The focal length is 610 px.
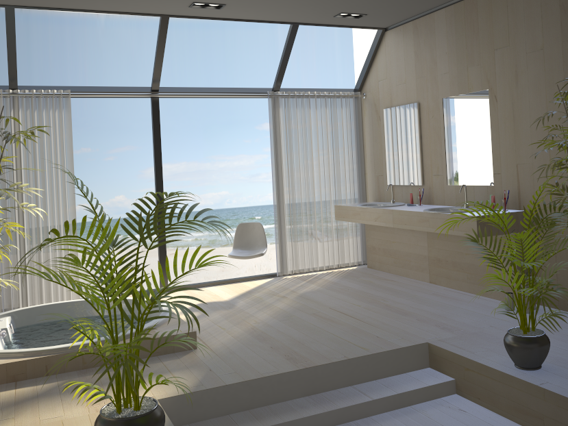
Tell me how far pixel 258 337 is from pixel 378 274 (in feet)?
8.31

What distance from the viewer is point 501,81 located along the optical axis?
5125mm

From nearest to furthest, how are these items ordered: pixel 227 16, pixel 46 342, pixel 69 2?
pixel 46 342 → pixel 69 2 → pixel 227 16

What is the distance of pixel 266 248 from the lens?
6421 millimetres

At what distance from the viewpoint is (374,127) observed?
7.08 meters

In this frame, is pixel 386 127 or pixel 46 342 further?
pixel 386 127

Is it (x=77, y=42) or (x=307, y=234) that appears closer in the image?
(x=307, y=234)

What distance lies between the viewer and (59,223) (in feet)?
19.5

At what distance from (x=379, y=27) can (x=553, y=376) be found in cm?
439

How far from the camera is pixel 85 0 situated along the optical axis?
510 cm

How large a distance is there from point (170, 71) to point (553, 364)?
1449cm

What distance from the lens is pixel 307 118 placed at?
696 cm

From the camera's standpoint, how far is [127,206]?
16368mm

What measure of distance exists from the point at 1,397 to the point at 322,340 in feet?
6.73

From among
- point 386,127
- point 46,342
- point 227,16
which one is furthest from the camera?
point 386,127

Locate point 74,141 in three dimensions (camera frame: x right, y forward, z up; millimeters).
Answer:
(-5407, 15777, 1856)

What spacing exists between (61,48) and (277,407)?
46.4 feet

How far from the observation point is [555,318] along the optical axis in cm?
460

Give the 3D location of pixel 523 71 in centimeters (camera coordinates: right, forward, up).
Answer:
(199, 489, 117)

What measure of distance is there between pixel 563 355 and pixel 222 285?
3.75m

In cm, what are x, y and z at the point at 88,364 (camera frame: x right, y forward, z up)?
(-127, 412, -98)

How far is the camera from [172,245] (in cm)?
1678

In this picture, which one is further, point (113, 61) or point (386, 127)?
point (113, 61)
